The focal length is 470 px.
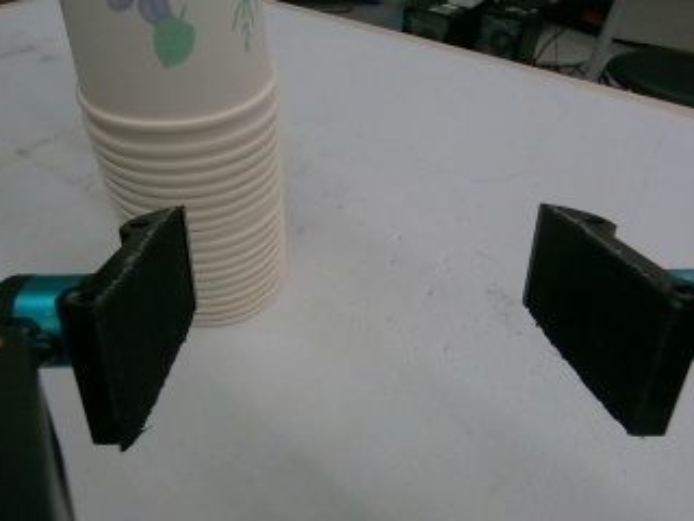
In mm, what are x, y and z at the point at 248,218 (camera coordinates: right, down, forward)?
(-39, -16, 182)

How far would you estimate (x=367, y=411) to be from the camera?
0.189 metres

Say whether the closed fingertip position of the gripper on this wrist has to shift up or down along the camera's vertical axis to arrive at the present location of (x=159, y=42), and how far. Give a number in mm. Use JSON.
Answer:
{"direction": "up", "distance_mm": 68}

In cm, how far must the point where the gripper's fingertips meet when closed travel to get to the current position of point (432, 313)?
12.3

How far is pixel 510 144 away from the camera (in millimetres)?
350

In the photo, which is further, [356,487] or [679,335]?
[356,487]

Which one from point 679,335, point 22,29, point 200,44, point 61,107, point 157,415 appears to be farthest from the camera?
point 22,29

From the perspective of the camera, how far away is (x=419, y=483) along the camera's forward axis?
17.1 cm

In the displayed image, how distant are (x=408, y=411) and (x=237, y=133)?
0.125 m

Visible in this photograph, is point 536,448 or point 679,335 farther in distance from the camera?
point 536,448

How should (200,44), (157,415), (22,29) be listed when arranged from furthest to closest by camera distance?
(22,29), (157,415), (200,44)

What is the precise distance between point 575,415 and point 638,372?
0.129 m

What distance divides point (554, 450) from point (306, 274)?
132mm

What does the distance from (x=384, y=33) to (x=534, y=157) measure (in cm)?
25.8

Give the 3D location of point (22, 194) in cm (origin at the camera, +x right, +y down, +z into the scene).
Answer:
(-19.7, -4.0, 27.4)

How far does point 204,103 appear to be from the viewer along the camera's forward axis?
0.145 metres

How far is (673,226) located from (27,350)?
0.331 meters

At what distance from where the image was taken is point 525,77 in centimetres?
44.0

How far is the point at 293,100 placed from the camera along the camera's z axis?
0.382 m

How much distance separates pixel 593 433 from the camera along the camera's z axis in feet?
0.621

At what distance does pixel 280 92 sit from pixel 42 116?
18.5 cm

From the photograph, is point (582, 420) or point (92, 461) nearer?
point (92, 461)

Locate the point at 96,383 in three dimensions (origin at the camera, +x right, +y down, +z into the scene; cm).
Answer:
(-3.9, 1.9, 7.0)

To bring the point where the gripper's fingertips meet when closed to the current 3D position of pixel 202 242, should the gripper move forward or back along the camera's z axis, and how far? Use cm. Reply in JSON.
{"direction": "forward", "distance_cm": 6.5}

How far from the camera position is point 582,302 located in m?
0.095

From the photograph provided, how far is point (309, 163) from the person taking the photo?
1.032ft

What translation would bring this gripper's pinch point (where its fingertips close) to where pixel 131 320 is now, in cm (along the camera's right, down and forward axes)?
(-4.0, 0.4, -3.4)
